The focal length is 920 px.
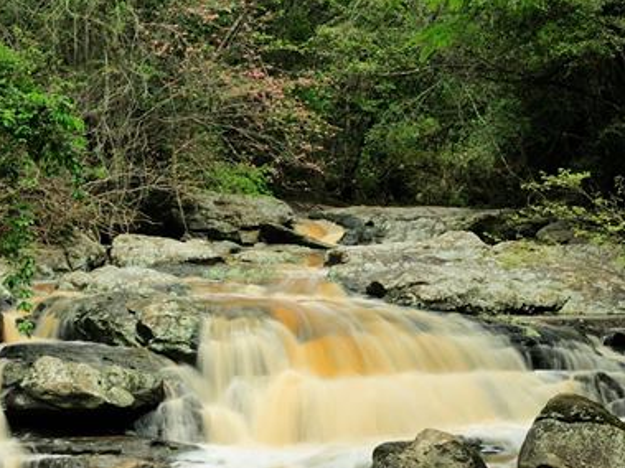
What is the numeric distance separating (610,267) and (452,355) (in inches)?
128

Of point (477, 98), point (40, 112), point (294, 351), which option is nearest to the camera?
point (40, 112)

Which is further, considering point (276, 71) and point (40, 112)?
point (276, 71)

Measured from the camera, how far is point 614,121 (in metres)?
18.5

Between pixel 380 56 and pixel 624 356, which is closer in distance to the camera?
pixel 624 356

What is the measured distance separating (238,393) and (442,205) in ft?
45.9

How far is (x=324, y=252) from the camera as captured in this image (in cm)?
1849

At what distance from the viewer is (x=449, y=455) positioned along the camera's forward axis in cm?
825

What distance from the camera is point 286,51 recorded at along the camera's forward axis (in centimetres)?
2395

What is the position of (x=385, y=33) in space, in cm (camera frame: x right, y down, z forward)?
(168, -474, 2165)

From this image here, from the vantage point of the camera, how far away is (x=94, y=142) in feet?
54.7

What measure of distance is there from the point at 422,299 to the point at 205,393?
4633 millimetres

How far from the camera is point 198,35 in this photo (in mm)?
18344

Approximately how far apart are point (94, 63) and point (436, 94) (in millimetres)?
9376

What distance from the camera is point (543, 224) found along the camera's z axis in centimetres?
1893

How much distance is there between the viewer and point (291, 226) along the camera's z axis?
20.0 m

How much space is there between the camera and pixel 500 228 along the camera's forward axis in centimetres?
1920

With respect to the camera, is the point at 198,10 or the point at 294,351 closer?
the point at 294,351

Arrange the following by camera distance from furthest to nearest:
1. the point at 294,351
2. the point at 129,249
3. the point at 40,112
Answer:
the point at 129,249 → the point at 294,351 → the point at 40,112

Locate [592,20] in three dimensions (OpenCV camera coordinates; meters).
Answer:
(4.86, -3.74, 16.23)

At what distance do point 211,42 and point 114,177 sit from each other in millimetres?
5884

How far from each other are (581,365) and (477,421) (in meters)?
1.96

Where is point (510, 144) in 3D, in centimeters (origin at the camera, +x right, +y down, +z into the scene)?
(449, -208, 2126)
